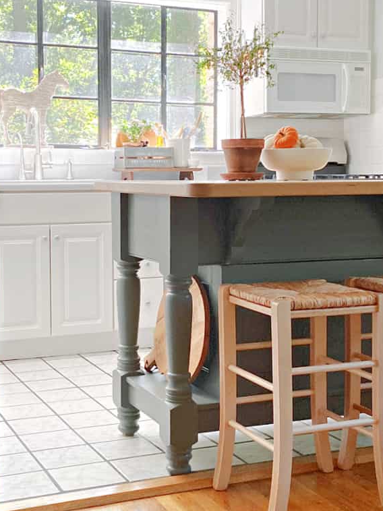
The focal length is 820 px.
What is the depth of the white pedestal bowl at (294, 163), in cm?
262.1
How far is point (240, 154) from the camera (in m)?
2.732
